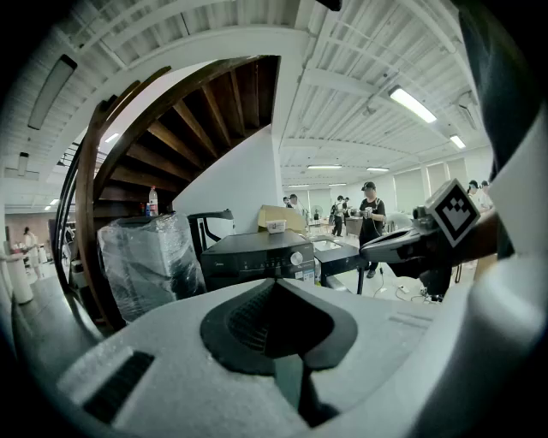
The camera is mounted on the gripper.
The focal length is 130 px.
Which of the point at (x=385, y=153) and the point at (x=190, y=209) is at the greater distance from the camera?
point at (x=385, y=153)

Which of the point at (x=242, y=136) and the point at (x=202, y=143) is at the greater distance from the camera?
point at (x=242, y=136)

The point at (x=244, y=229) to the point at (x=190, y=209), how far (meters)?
0.94

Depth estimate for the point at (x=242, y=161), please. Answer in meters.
1.96

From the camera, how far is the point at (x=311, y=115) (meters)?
1.93

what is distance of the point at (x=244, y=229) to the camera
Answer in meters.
2.01

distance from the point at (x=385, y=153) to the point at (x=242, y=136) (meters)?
4.39

